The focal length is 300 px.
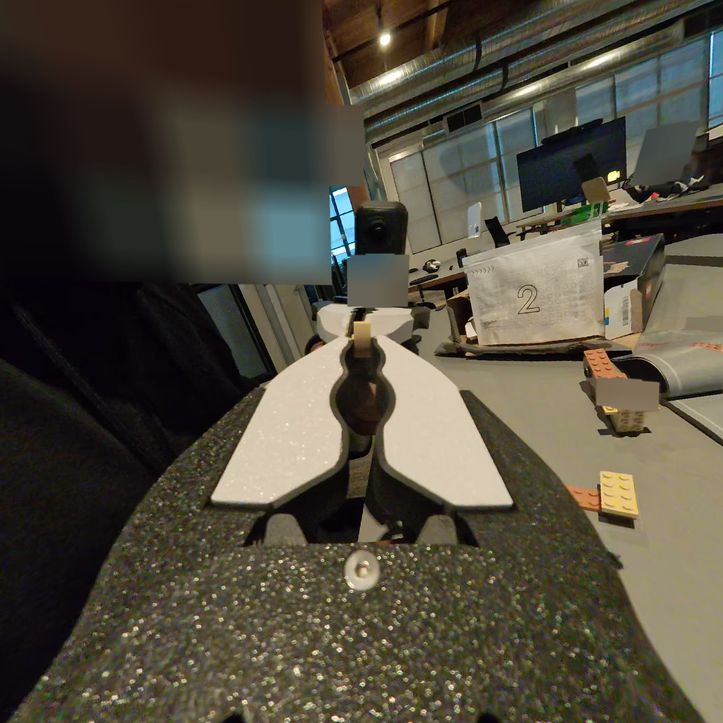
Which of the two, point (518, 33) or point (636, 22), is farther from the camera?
point (636, 22)

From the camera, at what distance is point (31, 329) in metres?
0.175

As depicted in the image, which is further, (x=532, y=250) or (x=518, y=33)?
(x=518, y=33)

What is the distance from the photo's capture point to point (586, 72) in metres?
4.676

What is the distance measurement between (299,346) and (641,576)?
4.209 m

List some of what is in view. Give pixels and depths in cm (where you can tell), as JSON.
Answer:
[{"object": "white bag", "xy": [536, 289], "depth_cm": 41.7}, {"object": "yellow plate", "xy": [618, 494], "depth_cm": 18.2}, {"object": "partial build", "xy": [604, 365], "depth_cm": 27.9}, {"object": "orange plate", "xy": [583, 499]}, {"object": "box", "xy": [633, 266], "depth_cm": 39.1}]

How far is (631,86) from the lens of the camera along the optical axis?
4923mm

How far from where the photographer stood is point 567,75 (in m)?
4.685

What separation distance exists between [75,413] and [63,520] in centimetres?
6.0

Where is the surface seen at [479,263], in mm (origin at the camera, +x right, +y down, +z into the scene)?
(180, -149, 463)

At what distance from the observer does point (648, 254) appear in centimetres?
42.3

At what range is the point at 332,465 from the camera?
2.81 inches

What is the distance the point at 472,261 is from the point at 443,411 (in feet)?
1.443

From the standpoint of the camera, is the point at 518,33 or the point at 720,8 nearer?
the point at 518,33

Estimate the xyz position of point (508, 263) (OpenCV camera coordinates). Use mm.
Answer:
(212, -142, 437)

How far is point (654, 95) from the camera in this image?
4.913 m

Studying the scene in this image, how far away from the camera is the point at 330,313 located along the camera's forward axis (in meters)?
0.182

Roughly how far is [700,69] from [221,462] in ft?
27.461
